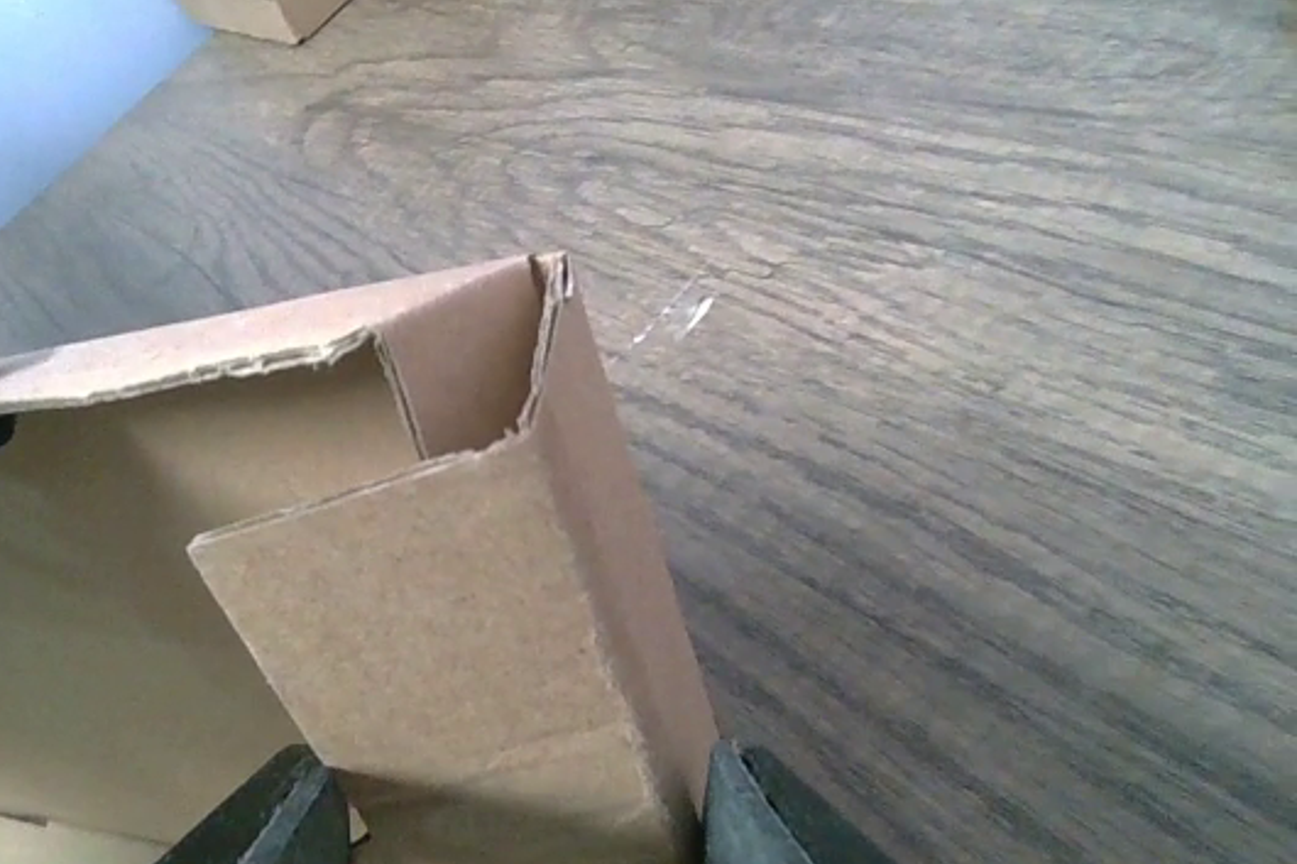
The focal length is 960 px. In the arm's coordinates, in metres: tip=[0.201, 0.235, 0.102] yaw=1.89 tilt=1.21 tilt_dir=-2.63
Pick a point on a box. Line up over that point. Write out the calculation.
Box: pixel (370, 490)
Spot straight below the gripper: (525, 804)
Gap right in the image: about 0.006 m (as if seen from straight overhead; perspective puts the point's pixel left of the landing spot)
Gap up in the image: about 0.011 m
Image right, in the arm's axes = (cos(yaw), sin(yaw)) = (cos(1.89), sin(1.89)) = (-0.314, 0.949)
Image up, in the arm's axes = (-sin(yaw), cos(yaw)) = (-0.949, -0.314)
Move = gap right * image right + gap up * image up = 0.006 * (-0.314, 0.949) + 0.011 * (-0.949, -0.314) = (-0.012, 0.002) m
Target = tip + move = (0.201, 0.235) + (-0.012, 0.002) = (0.189, 0.237) m
Length of the move = sqrt((-0.012)^2 + 0.002^2) = 0.012 m
Already lined up (within 0.02 m)? 0.012 < 0.02, so yes
